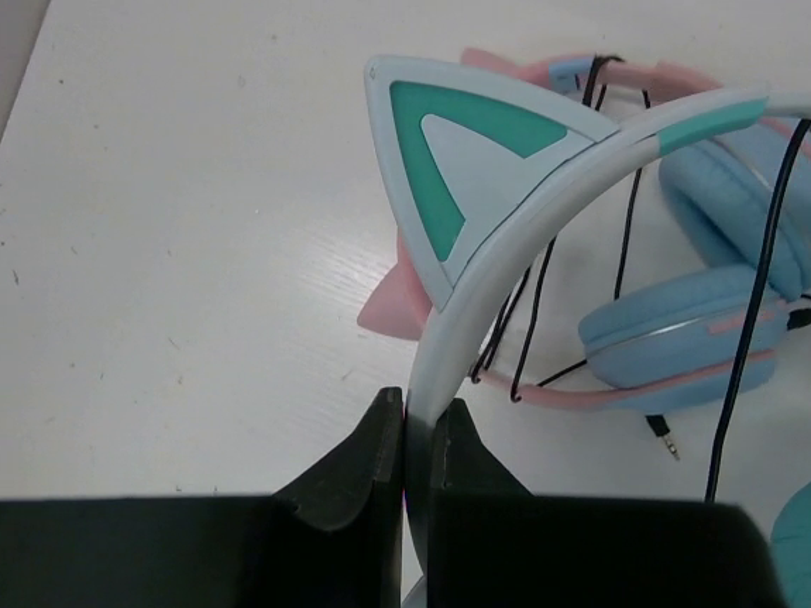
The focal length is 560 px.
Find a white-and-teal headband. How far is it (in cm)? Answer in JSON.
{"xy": [560, 185], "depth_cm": 11.3}
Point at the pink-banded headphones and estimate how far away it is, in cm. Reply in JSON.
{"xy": [701, 340], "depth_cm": 22.3}
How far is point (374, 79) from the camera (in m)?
0.111
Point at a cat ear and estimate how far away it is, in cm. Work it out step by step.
Position in the image: (444, 157)
Endpoints: (369, 63), (518, 208)
Apparent size = √((518 - 369)² + (208 - 63)²) = 208 px
True size ≈ 4.2 cm
Depth = focal length × true size / apparent size = 560 × 4.2 / 208 = 11.3 cm
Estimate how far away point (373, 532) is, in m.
0.066
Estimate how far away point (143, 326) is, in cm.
35.2
